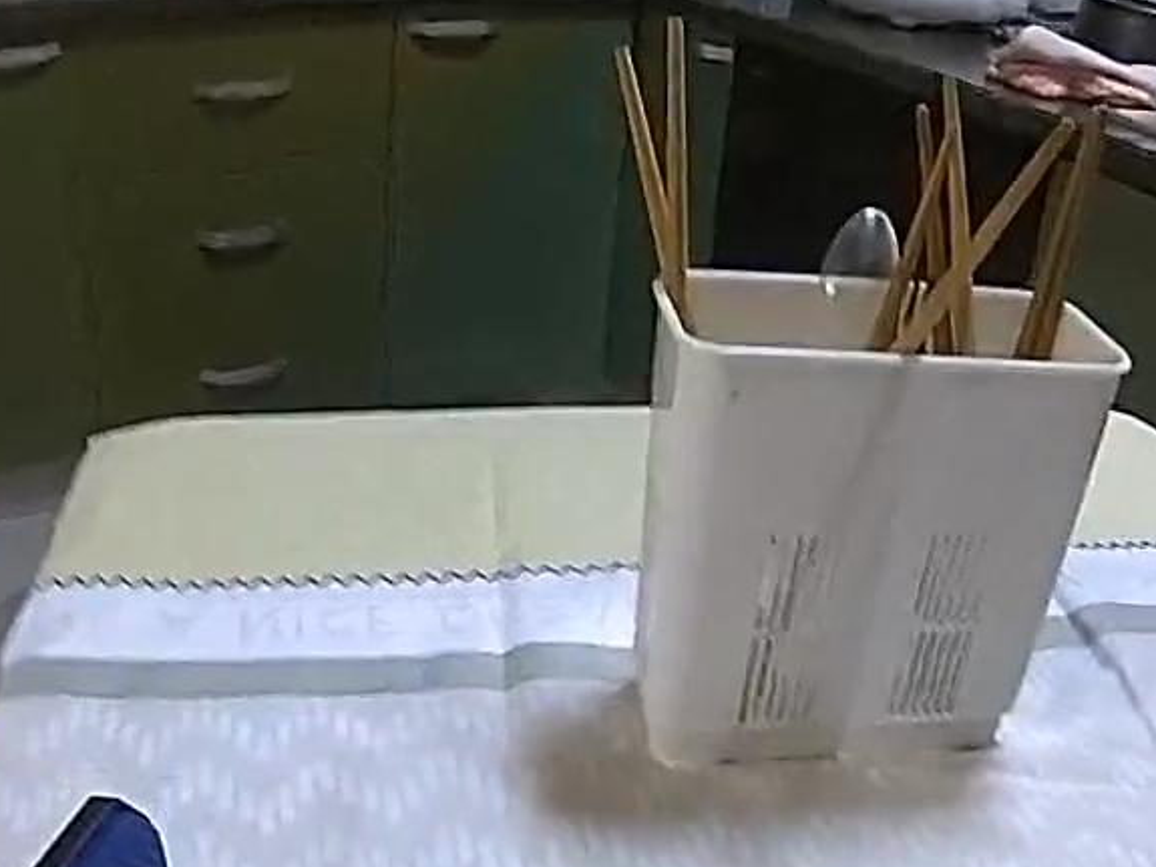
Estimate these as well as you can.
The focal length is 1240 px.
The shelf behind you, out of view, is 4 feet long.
What does the white holder at (875, 542) measure across? (Unit: cm)
14.1 centimetres
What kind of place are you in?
I am in what looks like a kitchen, facing a table with a light-coloured covering in front of green cabinets.
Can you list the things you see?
I see a white utensil holder with wooden chopsticks and a metal spoon, a covered table, green cabinets with handles, a dark countertop with a pinkish cloth on it, and part of a dark blue object.
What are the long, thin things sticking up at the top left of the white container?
Wooden chopsticks
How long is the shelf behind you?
The shelf behind me is 4 feet long.
